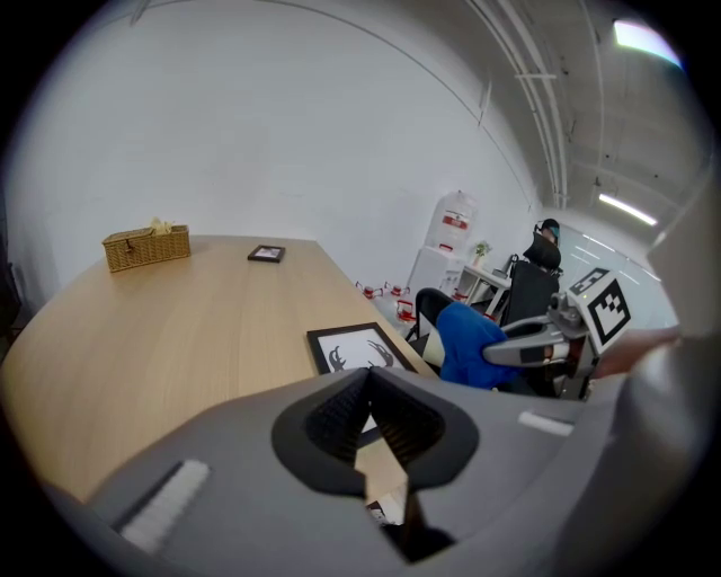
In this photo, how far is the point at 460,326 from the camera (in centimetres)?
20.6

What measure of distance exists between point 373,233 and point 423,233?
18.45 inches

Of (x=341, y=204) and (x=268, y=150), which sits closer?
(x=268, y=150)

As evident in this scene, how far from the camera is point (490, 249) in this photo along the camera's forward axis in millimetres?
1634

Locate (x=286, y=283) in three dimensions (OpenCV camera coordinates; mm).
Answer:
(-212, -14, 450)

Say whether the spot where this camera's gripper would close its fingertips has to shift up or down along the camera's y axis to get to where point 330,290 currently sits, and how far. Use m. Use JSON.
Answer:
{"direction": "up", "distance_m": 0.048}

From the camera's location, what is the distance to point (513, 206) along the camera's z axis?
1904mm

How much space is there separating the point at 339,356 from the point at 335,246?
33.19 inches

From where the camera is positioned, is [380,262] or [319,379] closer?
[319,379]

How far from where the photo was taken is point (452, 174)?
1.15 m

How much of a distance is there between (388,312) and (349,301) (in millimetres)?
637

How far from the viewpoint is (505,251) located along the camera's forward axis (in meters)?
2.35

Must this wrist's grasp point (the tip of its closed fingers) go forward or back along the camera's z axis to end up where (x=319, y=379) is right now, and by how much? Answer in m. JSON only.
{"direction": "back", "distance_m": 0.019}

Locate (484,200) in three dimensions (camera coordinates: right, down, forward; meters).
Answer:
(1.343, -0.971, 1.497)

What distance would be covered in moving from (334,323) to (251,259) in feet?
1.35

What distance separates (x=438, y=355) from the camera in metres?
0.70

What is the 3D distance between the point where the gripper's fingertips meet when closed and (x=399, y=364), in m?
0.19

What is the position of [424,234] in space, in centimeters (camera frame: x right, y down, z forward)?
(50.3, -43.7, 130.5)

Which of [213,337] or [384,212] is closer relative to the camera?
[213,337]

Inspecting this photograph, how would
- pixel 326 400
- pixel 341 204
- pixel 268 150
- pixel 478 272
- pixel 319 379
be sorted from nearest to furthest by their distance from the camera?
pixel 326 400, pixel 319 379, pixel 268 150, pixel 341 204, pixel 478 272

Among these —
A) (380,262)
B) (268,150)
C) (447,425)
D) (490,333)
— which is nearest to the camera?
(447,425)

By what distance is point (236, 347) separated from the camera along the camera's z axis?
0.748ft

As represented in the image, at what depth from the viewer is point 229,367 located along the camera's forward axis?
0.637ft

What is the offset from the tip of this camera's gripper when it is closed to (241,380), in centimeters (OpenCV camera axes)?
(-17.3, 7.3, 7.6)

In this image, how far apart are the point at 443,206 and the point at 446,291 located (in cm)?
69.7

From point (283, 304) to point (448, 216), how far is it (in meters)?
1.29

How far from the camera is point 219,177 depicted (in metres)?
0.56
